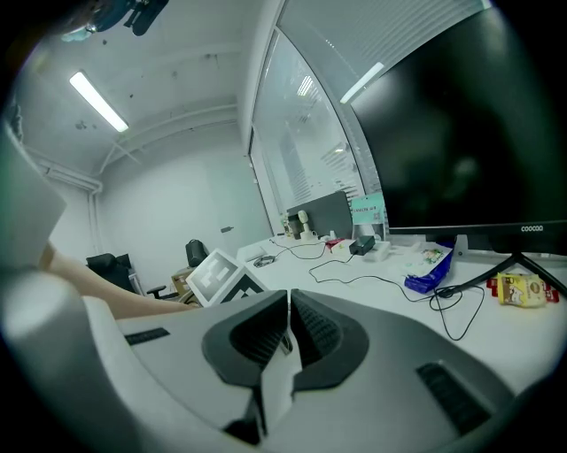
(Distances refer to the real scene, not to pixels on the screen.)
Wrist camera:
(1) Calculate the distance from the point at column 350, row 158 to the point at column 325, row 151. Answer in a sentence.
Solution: Taking depth into account, the point at column 350, row 158 and the point at column 325, row 151 are 0.19 meters apart.
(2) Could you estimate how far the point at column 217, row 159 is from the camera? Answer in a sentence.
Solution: Looking through the camera, the point at column 217, row 159 is about 2.35 meters away.
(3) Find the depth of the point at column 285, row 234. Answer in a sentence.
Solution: The estimated depth of the point at column 285, row 234 from the camera is 1.38 meters.
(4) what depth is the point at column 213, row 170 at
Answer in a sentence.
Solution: From the lens, the point at column 213, row 170 is about 2.32 meters away.
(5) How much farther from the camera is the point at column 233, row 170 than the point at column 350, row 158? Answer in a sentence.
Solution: Along the optical axis, the point at column 233, row 170 is offset behind the point at column 350, row 158 by 1.93 meters.
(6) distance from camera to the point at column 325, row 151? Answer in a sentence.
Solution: The scene depth at the point at column 325, row 151 is 0.63 meters.
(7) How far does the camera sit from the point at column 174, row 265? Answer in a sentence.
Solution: From the lens, the point at column 174, row 265 is about 2.10 meters away.
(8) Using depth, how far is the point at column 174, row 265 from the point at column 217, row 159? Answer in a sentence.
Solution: Taking depth into account, the point at column 174, row 265 and the point at column 217, row 159 are 2.25 meters apart.
